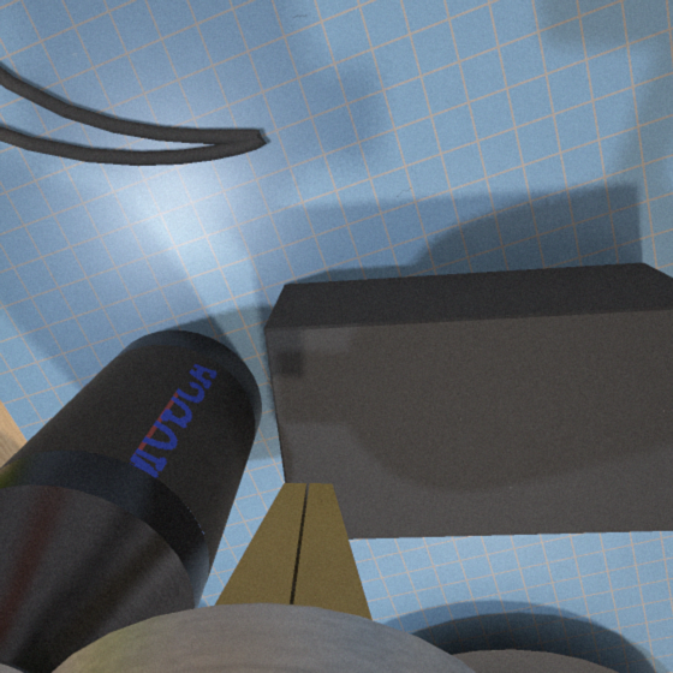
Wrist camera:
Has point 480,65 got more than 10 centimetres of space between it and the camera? yes
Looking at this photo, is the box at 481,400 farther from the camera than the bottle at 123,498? yes
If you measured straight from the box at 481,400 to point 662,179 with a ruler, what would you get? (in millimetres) roughly 100 millimetres
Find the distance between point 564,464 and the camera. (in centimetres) roughly 17.1 centimetres
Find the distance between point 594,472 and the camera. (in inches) roughly 6.7 inches
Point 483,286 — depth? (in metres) roughly 0.180 metres
